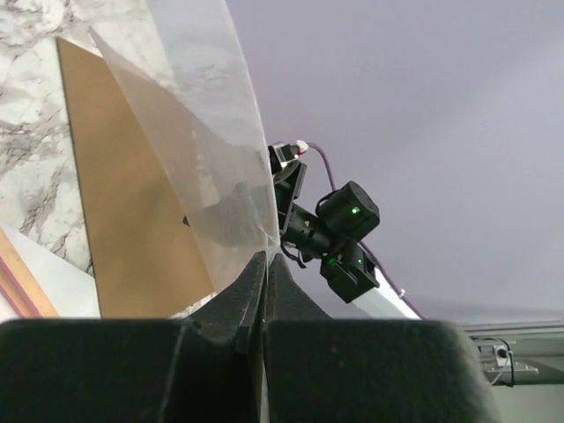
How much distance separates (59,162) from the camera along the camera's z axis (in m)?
0.41

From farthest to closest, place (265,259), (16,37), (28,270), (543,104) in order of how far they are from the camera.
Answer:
1. (543,104)
2. (16,37)
3. (28,270)
4. (265,259)

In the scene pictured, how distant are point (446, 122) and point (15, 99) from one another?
689mm

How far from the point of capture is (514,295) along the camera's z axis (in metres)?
0.84

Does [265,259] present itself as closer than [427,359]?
No

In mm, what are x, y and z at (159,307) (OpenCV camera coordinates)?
(-202, 148, 550)

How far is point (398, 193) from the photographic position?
2.522 ft

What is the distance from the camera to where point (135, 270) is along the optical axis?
1.670ft

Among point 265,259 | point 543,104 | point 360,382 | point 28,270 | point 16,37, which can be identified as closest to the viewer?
point 360,382

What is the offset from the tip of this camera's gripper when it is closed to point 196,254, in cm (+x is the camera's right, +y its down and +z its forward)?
(-16.8, 5.7, 52.9)

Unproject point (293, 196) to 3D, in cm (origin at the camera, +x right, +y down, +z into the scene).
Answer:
(1.1, -2.4, 42.2)

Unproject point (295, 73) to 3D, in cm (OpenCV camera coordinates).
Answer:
(2.1, -28.4, 68.8)

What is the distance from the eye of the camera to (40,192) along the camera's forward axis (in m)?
0.38

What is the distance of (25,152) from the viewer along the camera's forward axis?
1.227 ft

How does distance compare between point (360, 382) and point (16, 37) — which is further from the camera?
point (16, 37)

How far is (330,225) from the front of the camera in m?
0.49

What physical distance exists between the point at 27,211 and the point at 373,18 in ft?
2.02

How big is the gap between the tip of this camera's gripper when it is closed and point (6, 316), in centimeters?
33.0

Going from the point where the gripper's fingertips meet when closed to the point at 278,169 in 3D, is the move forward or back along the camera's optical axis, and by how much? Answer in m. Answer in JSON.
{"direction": "forward", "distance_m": 0.318}

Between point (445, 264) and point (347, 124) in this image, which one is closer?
point (347, 124)

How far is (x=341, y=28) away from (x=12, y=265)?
621 mm

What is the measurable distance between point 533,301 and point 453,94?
1.856 feet

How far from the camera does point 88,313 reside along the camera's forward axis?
422mm

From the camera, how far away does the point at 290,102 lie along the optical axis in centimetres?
71.5

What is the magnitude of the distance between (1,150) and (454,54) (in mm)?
696

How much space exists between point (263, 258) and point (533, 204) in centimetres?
80.4

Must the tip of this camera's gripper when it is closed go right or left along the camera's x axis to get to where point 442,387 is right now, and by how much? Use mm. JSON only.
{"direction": "right", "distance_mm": 20}
